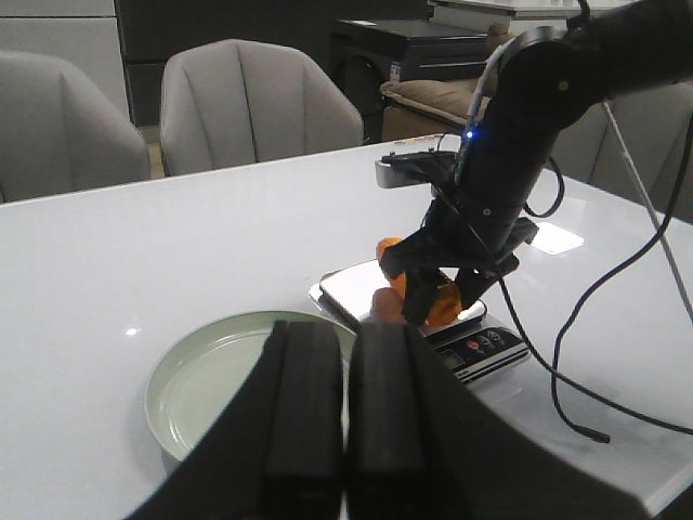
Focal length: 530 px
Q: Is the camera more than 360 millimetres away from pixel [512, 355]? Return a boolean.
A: true
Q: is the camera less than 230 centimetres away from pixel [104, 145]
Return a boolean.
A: true
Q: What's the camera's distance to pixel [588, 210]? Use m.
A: about 0.875 metres
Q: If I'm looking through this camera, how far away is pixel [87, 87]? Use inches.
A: about 41.7 inches
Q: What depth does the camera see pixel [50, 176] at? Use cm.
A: about 105.9 centimetres
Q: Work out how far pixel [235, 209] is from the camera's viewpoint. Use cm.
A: about 81.6 centimetres
